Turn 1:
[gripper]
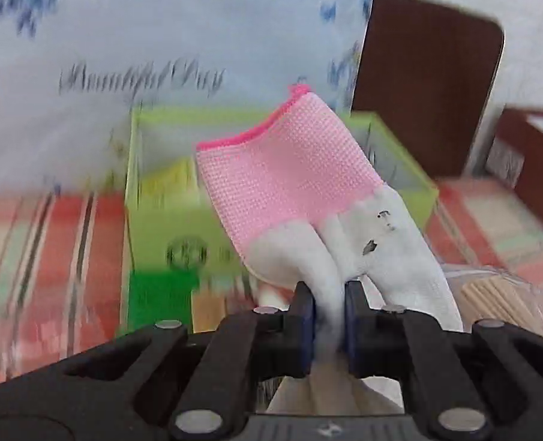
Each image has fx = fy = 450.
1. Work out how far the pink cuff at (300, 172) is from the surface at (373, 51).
14.4 in
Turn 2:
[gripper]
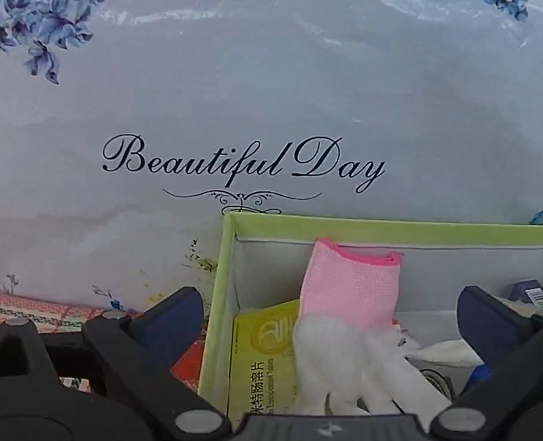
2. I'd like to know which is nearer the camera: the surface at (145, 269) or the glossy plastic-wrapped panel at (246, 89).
the glossy plastic-wrapped panel at (246, 89)
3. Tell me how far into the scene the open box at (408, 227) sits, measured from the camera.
10.9 in
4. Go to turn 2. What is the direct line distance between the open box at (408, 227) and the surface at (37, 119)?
9.6 in
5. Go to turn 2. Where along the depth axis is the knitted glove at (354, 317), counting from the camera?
10.6 in
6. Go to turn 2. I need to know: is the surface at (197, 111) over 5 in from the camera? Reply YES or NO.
YES
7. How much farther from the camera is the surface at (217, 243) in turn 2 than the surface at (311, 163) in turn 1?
5.4 in
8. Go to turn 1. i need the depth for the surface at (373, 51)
18.5 in
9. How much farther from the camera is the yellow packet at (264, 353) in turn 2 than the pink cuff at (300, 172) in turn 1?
4.1 in
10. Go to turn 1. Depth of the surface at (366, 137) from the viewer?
20.3 in
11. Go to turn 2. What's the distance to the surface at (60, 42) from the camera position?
8.6 in
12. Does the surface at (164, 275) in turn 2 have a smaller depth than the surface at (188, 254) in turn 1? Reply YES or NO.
YES
